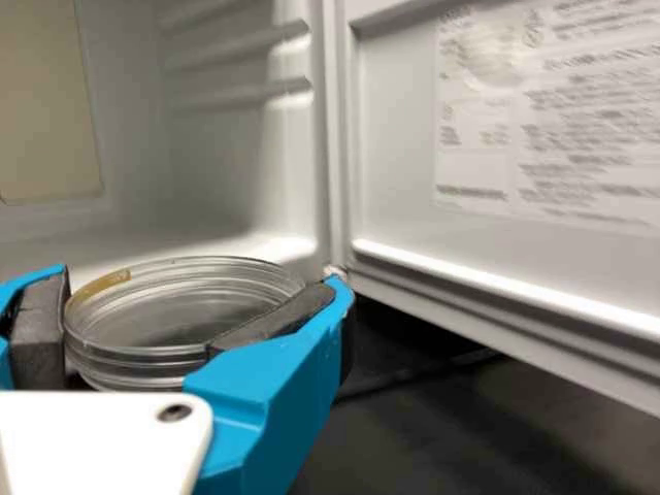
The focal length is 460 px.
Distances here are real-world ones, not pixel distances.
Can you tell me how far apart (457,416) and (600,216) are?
0.151m

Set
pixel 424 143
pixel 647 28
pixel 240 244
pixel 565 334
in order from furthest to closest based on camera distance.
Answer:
pixel 240 244
pixel 424 143
pixel 565 334
pixel 647 28

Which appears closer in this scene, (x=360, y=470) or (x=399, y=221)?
(x=360, y=470)

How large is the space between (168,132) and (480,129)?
42.0 cm

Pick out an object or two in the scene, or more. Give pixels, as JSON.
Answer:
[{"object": "clear round petri dish", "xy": [187, 294]}]

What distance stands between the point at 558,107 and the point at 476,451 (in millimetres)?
188

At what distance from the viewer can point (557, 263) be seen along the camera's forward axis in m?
0.244

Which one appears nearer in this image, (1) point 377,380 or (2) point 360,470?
(2) point 360,470

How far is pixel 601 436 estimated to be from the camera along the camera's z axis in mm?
266

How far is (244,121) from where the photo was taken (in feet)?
1.469

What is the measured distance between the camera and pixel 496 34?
0.244m

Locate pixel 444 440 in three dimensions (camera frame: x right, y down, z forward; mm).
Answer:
(70, 116, 274)

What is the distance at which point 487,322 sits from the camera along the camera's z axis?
29.0 cm

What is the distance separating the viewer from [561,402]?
0.299 m

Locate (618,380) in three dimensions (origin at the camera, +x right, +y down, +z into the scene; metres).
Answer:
(0.143, 0.067, 0.228)

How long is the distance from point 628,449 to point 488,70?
0.221 m

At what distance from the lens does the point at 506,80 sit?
24.5cm

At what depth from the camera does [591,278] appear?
0.231 metres
